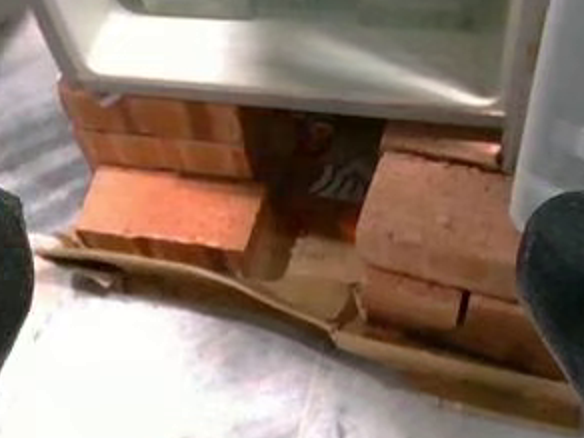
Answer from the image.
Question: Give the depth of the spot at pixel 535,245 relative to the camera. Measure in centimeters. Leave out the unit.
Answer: 10.0

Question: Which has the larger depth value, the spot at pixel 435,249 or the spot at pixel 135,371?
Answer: spot at pixel 135,371

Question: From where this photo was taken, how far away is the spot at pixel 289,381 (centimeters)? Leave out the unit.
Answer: 84.4

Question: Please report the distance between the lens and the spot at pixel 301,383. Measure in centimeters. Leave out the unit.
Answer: 84.1

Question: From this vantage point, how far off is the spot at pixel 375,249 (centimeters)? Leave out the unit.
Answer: 73.3

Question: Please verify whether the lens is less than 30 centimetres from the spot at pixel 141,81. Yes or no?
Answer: no

